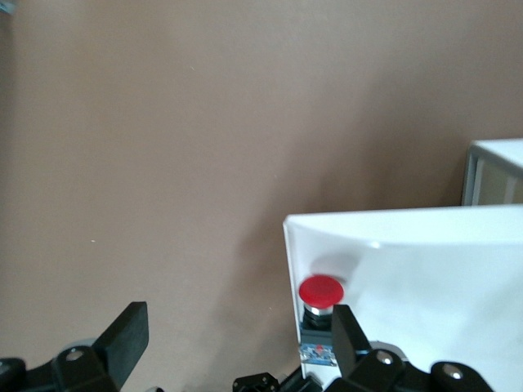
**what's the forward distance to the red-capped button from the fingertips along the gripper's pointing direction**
8.8 centimetres

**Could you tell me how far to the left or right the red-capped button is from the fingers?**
right 5.8 centimetres

